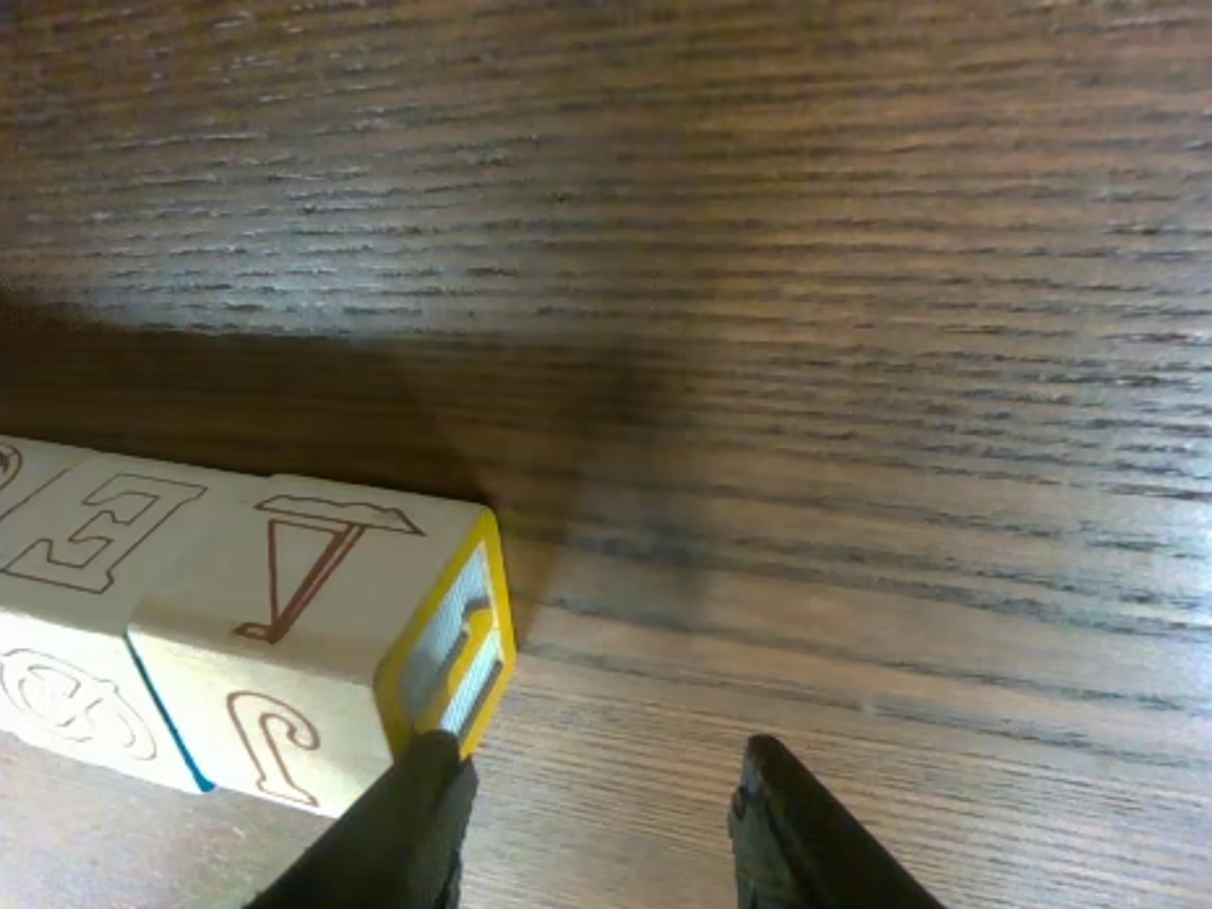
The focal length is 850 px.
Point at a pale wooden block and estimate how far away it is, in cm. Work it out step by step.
Location: (321, 634)
Edge pixels: (170, 712), (498, 552)
Size in pixels = √((498 - 170)² + (712 - 552)²) = 365 px
Actual size ≈ 4.2 cm
Distance = focal length · actual size / size in pixels = 850 · 4.2 / 365 = 9.8 cm
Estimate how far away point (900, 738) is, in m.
0.108
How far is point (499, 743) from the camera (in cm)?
13.5
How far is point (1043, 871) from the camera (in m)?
0.114
